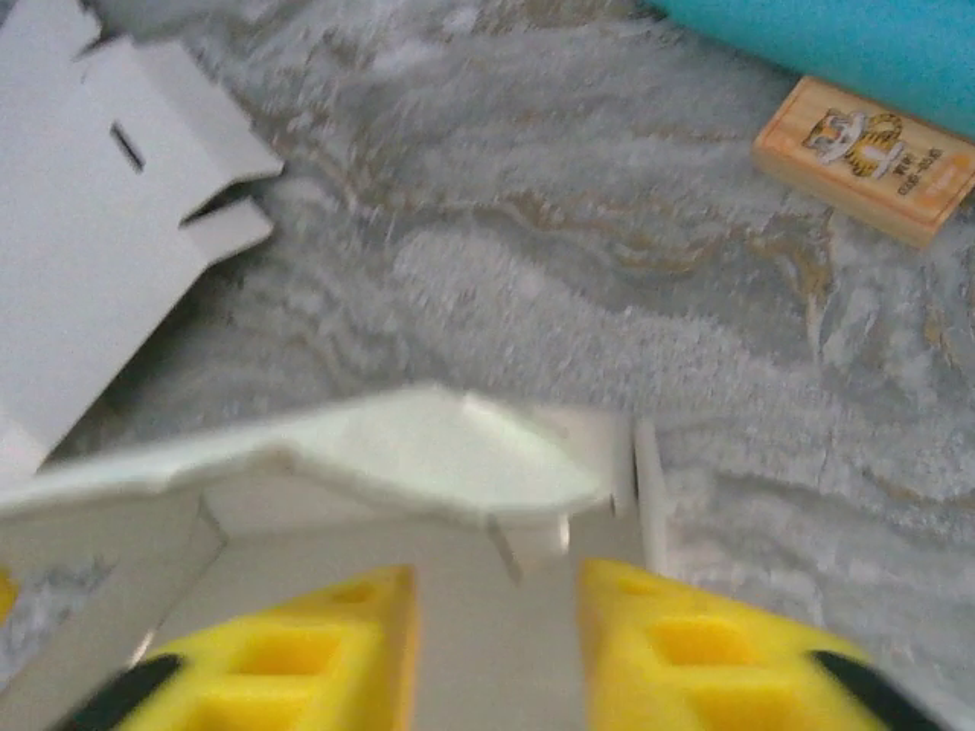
[request] Sweeping right in the camera image, does the gripper travel toward or away from the teal tube?
[a] away from
[b] toward
[reply] b
[request] Which word, right or left, makes 'the teal tube is not to the ___ of the gripper' false from the camera's view?
[a] right
[b] left
[reply] a
[request] To crop the teal tube out of the photo while keeping the small wooden block at x=891, y=171, which edge should you trim from: top or bottom?
[a] bottom
[b] top
[reply] b
[request] If a tool sits on the left side of the small wooden block at x=891, y=171 in the camera's view and pushes it sideways, will the small wooden block at x=891, y=171 move away from the gripper?
[a] no
[b] yes
[reply] b
